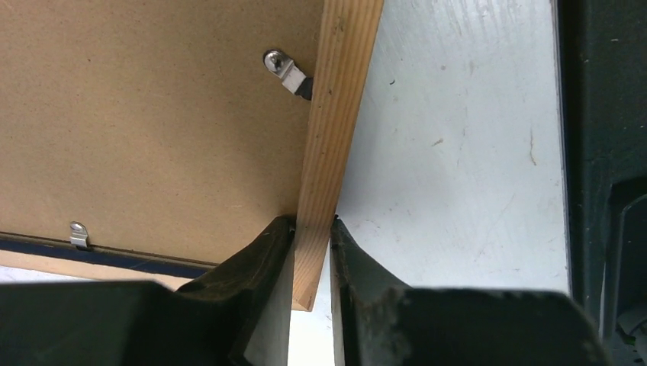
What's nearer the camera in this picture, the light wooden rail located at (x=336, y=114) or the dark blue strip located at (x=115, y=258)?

The light wooden rail

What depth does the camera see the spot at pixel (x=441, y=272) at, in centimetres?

17.9 cm

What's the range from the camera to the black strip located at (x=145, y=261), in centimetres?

17.1 cm

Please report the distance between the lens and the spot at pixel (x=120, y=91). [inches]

4.6 in

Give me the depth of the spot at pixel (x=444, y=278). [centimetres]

18.2 cm

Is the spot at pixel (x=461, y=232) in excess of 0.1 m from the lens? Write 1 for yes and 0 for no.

1

